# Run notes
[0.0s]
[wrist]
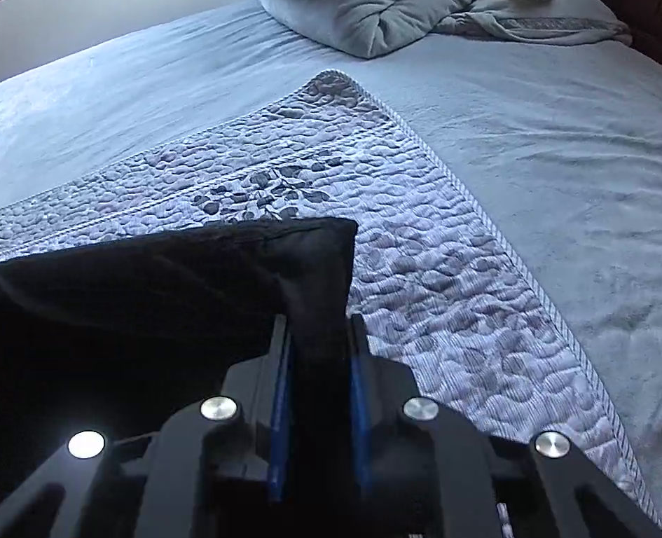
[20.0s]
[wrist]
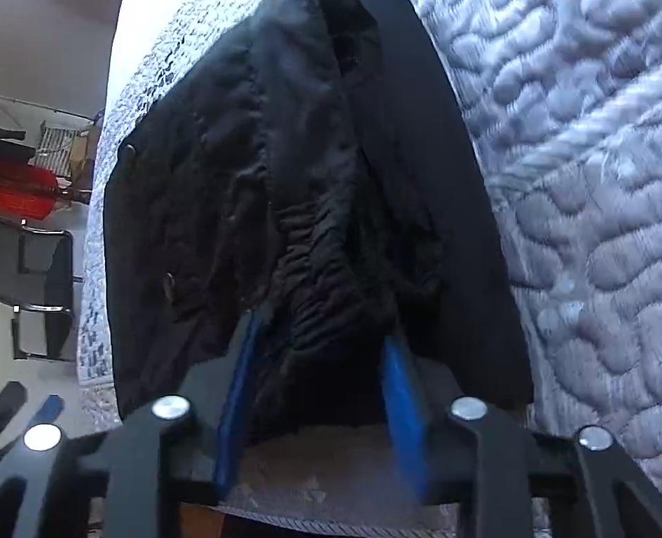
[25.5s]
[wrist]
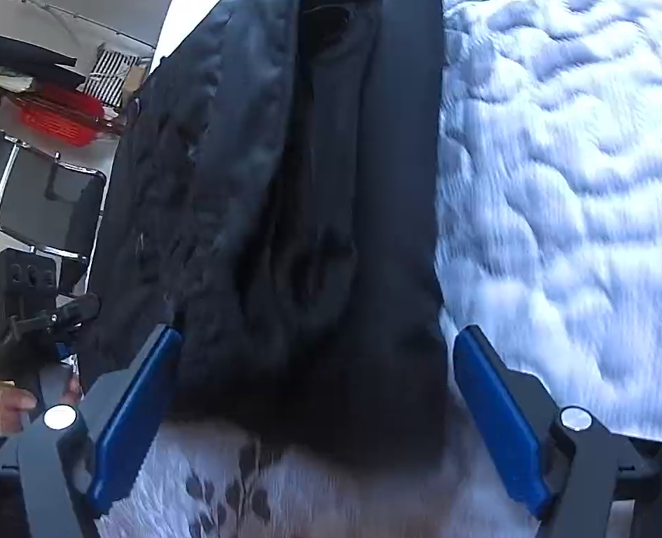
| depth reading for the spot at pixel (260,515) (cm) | 17.4 |
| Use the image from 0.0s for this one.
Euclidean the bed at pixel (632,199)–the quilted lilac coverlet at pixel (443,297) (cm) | 25.5 |
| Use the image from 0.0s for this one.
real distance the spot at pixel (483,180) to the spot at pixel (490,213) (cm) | 5.4 |
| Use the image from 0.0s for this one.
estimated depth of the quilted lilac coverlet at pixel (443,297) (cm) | 33.8 |
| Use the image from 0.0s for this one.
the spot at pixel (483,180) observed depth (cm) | 43.2 |
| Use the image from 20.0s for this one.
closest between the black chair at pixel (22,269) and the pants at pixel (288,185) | pants |
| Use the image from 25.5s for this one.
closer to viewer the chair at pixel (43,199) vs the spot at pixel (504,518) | spot at pixel (504,518) |
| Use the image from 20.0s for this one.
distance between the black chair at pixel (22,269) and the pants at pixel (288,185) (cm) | 216.1 |
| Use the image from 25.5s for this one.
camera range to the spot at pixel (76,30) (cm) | 200.6 |
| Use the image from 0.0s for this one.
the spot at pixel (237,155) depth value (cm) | 55.3 |
